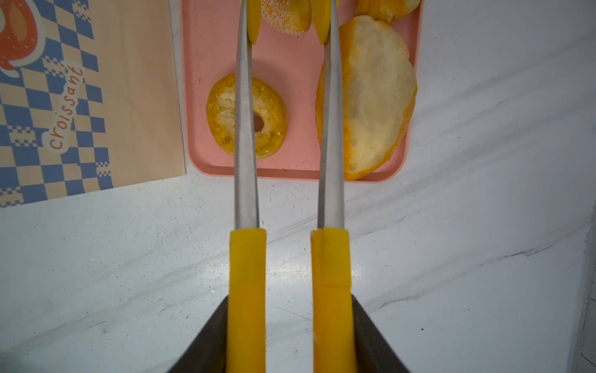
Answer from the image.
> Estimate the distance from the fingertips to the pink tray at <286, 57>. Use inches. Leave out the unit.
9.7
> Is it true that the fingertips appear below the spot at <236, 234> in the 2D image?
yes
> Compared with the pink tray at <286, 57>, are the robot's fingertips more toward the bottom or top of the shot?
bottom
